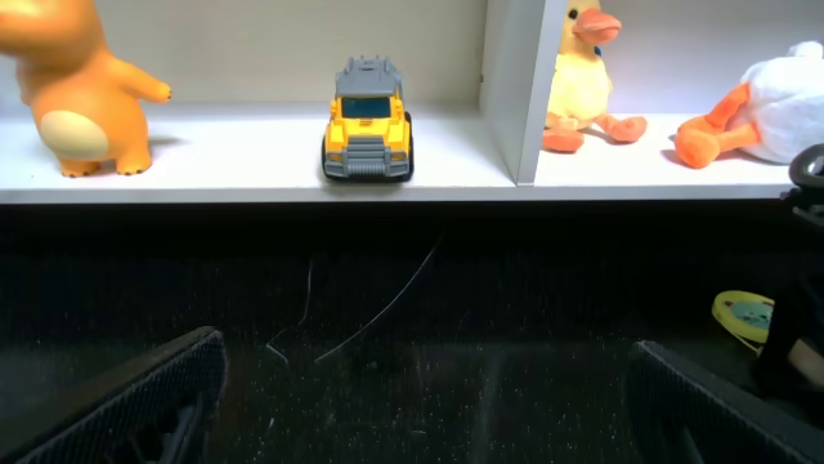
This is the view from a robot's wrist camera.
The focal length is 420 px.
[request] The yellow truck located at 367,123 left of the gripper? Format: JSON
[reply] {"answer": true}
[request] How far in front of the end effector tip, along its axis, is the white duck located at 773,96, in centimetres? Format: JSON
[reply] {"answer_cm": 25.5}
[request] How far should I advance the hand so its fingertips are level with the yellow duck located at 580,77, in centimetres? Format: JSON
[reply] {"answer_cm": 29.6}
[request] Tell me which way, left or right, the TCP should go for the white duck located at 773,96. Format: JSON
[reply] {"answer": "right"}
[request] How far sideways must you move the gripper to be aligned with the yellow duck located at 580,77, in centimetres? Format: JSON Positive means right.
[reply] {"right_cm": 12.5}
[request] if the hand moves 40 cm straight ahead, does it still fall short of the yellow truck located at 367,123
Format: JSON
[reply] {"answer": false}
